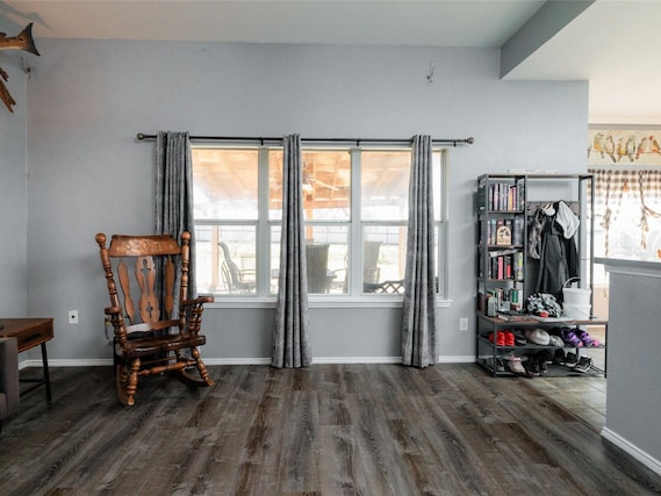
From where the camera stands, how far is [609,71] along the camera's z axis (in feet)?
11.5

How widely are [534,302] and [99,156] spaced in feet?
13.4

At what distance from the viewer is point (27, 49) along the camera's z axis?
2777 mm

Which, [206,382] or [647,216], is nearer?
[206,382]

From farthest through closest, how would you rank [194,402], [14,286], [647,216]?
1. [647,216]
2. [14,286]
3. [194,402]

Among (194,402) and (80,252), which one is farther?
(80,252)

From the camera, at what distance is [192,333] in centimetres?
300

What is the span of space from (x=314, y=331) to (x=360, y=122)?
1.99 meters

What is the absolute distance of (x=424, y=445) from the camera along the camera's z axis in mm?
2213

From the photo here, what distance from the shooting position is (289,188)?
11.4 ft

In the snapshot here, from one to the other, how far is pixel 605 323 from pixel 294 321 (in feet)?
8.40

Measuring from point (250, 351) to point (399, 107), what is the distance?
2.64m

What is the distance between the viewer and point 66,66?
347 cm

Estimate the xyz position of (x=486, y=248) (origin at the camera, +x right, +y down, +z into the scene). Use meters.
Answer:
(1.37, 0.00, 3.47)

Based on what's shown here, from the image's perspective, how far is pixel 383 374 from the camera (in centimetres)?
335

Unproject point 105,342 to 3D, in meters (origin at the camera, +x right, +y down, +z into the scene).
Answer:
(-2.04, 0.85, 3.52)

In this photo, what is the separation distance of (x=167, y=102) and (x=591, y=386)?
171 inches

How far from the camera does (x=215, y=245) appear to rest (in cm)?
371

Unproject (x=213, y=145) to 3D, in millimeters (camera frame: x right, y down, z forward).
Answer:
(-1072, -934, 3555)

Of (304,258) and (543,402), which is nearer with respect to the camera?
(543,402)

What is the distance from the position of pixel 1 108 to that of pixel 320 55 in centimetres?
274

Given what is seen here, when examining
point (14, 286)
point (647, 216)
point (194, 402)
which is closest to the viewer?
point (194, 402)

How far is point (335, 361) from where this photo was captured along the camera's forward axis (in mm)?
3634
